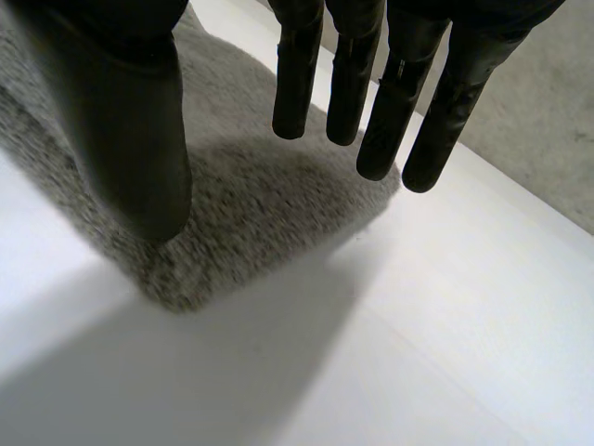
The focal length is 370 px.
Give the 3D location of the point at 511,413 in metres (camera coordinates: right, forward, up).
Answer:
(0.110, 0.183, -0.098)

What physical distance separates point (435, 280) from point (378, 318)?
7.3 cm

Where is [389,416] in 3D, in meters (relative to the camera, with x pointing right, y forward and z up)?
(0.039, 0.147, -0.080)

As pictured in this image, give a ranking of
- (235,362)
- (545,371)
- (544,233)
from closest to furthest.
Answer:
(235,362) < (545,371) < (544,233)

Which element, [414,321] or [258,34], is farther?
[258,34]

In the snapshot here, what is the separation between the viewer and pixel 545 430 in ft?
0.608

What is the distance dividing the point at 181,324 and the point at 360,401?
77mm

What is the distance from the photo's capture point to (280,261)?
0.181m

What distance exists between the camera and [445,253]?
10.82 inches

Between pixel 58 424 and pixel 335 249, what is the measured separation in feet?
0.486

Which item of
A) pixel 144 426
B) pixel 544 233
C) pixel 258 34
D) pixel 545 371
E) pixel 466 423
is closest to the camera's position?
pixel 144 426

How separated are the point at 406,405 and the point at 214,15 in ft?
1.797

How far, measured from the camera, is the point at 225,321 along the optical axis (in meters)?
0.143

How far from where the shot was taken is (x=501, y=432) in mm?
171

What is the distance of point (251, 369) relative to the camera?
5.26 inches

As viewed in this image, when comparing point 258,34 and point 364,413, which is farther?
point 258,34

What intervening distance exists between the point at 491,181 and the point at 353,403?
0.481 meters

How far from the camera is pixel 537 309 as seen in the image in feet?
0.924

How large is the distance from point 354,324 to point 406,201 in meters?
0.170

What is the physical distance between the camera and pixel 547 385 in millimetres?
215

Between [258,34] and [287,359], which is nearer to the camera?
[287,359]

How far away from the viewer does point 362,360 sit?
161 millimetres

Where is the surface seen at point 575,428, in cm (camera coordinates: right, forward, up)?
(15.4, 19.8, -11.4)
